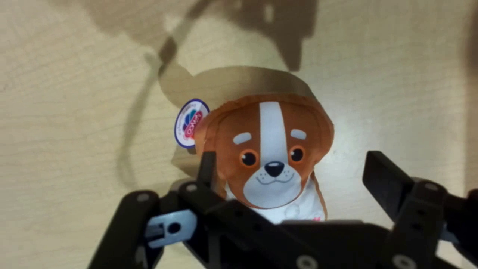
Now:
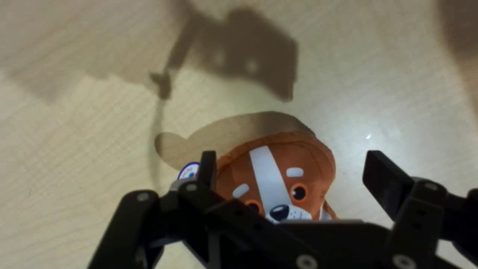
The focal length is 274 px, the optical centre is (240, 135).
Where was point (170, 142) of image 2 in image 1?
[175, 74]
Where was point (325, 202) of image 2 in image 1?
[313, 172]
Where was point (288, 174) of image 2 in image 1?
[292, 134]
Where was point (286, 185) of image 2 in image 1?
[288, 144]
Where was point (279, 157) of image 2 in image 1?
[288, 116]
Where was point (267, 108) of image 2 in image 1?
[283, 68]
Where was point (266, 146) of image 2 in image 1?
[276, 102]
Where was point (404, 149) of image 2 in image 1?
[394, 144]
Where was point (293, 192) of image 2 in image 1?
[292, 153]
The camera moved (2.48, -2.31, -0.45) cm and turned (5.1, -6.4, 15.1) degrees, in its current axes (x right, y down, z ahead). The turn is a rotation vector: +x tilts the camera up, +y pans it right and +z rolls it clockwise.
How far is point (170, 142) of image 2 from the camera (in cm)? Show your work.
Same point in image 1: (175, 74)
Lens distortion: small
Without the rotation = (175, 74) rotated by (-5.1, 6.4, -15.1) degrees = (197, 114)
Shift in y = 114 - 142 = -28 px
Pixels from centre = 114 - 135 = -21 px
Depth = (focal length * move down - pixels from centre * move ahead) / shift = (274 * (-2.31) - (-21) * (-0.45)) / (-28) = (-632.94 - 9.45) / (-28) = -642.39 / (-28) = 22.9 cm
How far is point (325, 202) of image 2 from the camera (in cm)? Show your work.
Same point in image 1: (313, 172)
Lens distortion: small
Without the rotation = (313, 172) rotated by (-5.1, 6.4, -15.1) degrees = (359, 173)
Shift in x = 359 - 325 = 34 px
Pixels from centre = 359 - 240 = 119 px
Depth = (focal length * move right - pixels from centre * move ahead) / shift = (274 * 2.48 - 119 * (-0.45)) / 34 = (679.52 - (-53.55)) / 34 = 733.07 / 34 = 21.6 cm
